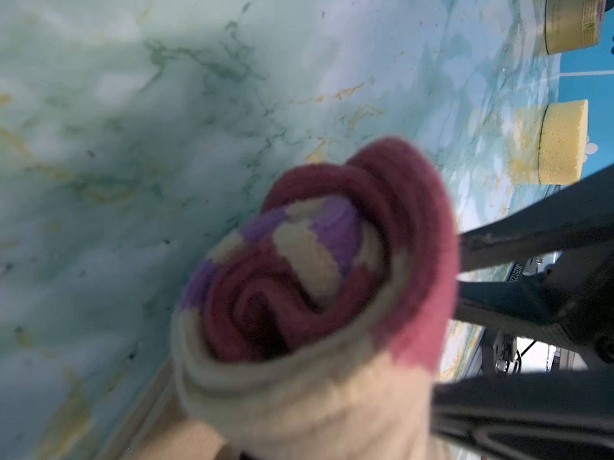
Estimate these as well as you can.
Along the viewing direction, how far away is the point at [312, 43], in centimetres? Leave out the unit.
9
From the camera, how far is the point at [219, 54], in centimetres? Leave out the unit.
7
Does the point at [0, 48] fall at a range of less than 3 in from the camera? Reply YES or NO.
YES
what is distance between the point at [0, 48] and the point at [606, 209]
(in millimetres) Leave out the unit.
133
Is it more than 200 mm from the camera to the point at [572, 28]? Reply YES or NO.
YES
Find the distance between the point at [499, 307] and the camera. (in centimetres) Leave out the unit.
11
